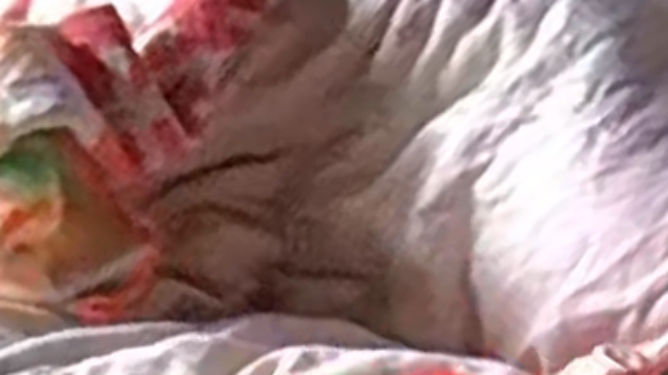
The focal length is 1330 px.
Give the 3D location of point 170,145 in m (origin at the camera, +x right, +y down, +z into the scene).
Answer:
(-0.075, -0.020, 0.618)

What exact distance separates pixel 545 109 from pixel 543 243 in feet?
0.199

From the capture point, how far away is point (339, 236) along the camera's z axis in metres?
0.655

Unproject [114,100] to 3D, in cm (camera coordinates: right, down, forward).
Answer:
(-10.0, -4.0, 61.4)

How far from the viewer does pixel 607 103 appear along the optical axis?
0.582m

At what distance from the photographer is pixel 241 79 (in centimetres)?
66.1

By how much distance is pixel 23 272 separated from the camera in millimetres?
594

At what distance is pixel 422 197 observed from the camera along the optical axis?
0.618m

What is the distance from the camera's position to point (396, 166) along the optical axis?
0.642 m

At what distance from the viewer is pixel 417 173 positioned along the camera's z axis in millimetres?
630

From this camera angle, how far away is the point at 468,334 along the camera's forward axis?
1.994 ft

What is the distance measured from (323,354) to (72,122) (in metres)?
0.156

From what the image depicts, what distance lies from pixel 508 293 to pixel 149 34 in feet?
0.682

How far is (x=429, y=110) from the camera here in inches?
25.25

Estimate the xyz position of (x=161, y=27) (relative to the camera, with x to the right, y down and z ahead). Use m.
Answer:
(-0.081, -0.076, 0.629)

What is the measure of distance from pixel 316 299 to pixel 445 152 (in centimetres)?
10.3
